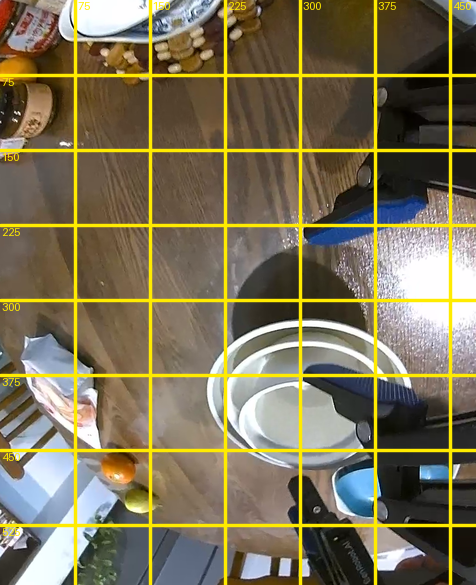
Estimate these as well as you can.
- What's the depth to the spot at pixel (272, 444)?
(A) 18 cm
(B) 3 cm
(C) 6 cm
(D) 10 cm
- (A) 18 cm
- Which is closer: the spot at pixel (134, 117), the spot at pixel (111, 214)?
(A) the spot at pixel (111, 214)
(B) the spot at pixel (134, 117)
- (B) the spot at pixel (134, 117)
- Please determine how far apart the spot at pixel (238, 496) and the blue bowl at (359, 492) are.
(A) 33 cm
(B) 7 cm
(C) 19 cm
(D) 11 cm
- (C) 19 cm
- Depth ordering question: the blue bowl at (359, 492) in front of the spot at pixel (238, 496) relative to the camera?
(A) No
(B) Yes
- (B) Yes
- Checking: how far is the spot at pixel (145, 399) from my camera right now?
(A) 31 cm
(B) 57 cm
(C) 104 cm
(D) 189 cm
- (A) 31 cm
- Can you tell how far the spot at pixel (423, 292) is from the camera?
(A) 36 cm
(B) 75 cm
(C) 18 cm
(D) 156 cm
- (C) 18 cm
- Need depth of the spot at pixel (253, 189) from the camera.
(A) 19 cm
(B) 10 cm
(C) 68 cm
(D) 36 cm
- (A) 19 cm
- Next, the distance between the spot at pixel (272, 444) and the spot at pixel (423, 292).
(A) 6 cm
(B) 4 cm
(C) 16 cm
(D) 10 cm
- (C) 16 cm
